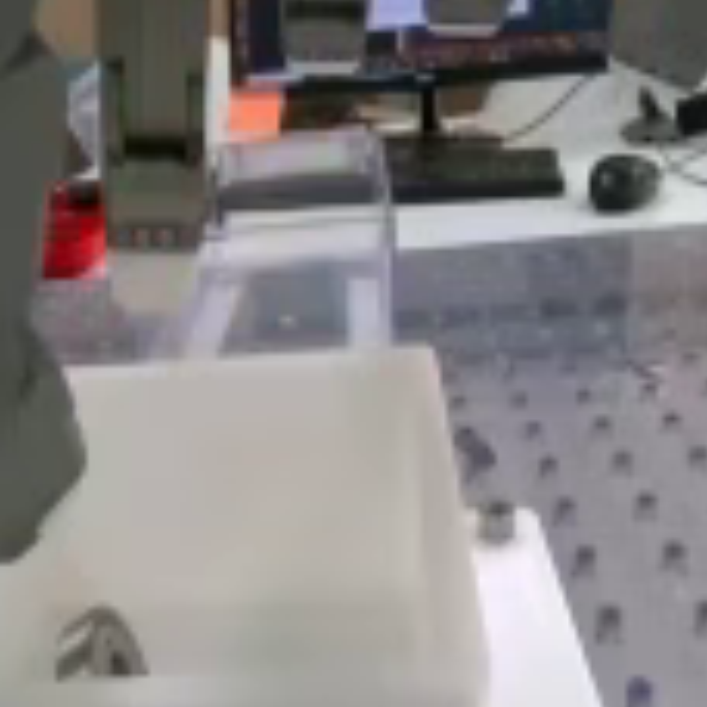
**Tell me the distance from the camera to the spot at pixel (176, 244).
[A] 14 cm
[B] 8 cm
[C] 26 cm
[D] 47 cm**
[A]

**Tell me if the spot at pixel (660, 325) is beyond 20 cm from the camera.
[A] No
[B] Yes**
[B]

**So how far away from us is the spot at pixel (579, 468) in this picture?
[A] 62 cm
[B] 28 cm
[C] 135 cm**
[B]

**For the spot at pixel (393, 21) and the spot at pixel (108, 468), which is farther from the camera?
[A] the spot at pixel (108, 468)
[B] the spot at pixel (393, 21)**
[B]

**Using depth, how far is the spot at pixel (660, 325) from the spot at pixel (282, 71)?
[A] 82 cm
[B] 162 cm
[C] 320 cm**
[A]

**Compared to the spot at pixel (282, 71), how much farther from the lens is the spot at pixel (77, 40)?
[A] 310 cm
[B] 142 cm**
[B]

